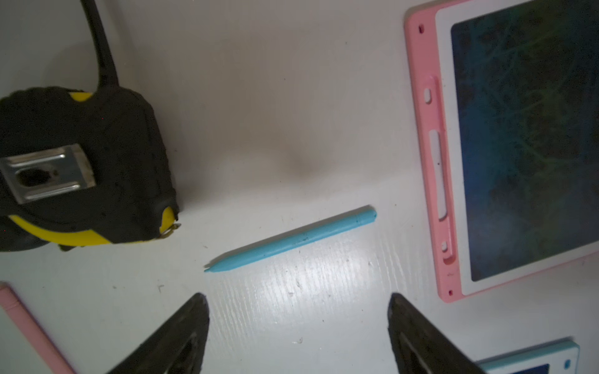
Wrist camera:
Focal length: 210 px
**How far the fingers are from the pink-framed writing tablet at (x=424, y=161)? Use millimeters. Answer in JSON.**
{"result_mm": 116}

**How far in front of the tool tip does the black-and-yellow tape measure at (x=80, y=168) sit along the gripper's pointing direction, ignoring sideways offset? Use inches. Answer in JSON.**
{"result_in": 1.0}

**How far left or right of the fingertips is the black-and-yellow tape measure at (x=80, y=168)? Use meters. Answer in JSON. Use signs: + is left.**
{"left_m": 0.098}

